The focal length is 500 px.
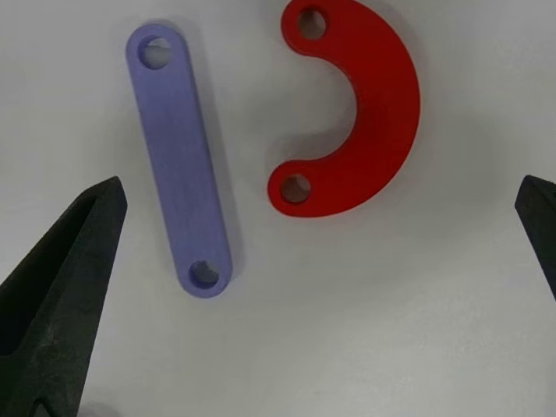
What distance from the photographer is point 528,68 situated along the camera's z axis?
0.157 m

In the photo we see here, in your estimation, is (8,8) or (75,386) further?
(8,8)

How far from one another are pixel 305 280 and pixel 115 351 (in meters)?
0.074

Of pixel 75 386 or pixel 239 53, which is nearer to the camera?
pixel 75 386

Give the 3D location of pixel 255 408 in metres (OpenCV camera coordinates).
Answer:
(-0.008, 0.073, 0.182)

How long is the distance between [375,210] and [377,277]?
0.076ft

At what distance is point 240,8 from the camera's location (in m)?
0.160

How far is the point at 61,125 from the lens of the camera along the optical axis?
169 millimetres

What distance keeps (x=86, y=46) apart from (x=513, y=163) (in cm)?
14.4

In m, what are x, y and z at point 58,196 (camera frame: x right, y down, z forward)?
(-0.075, -0.004, 0.173)

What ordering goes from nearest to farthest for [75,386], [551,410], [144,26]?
[75,386], [144,26], [551,410]

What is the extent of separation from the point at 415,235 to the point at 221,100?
78 mm

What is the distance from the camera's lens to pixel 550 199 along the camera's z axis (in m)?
0.108

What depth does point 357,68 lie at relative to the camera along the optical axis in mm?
154

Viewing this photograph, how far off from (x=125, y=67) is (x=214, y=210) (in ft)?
0.182

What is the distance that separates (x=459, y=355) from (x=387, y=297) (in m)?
0.033

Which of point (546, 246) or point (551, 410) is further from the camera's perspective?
point (551, 410)

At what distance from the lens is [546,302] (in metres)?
0.169

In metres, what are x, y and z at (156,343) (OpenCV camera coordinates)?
(-0.043, 0.048, 0.180)

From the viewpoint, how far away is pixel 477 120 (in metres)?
0.161

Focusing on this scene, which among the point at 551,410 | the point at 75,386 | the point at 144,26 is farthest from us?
the point at 551,410

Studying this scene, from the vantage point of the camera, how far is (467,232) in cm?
16.7

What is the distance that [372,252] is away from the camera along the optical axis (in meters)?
0.170
